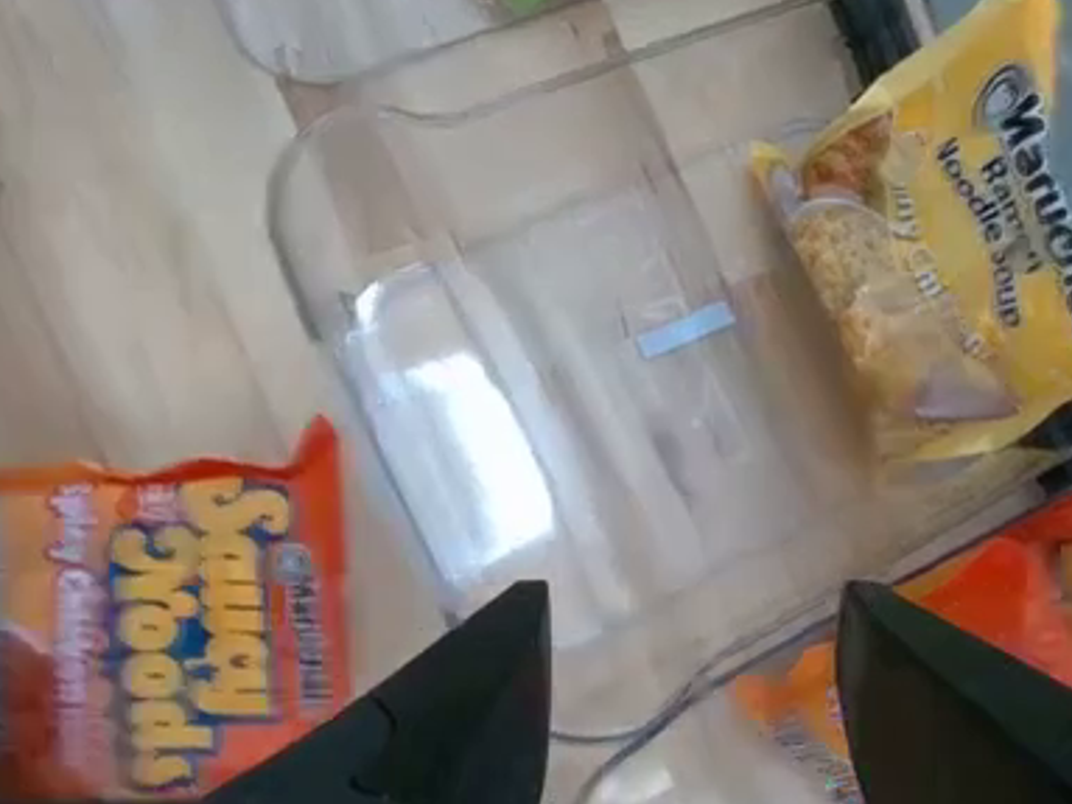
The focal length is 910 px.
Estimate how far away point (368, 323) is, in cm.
32.2
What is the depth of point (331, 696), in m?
0.266
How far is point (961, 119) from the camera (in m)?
0.291
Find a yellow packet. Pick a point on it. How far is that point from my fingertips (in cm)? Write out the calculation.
Where the fingertips would meet: at (701, 621), depth ≈ 10.9 cm
Yellow packet: at (1003, 323), depth ≈ 29.5 cm
Ahead = object depth - fingertip depth = 29.5 - 10.9 = 18.6 cm
Right of the fingertips ≈ 11.7 cm
Down from the fingertips ≈ -6.6 cm
Total distance = √(ahead² + right² + down²) = √(18.6² + 11.7² + (-6.6)²) = 22.9 cm
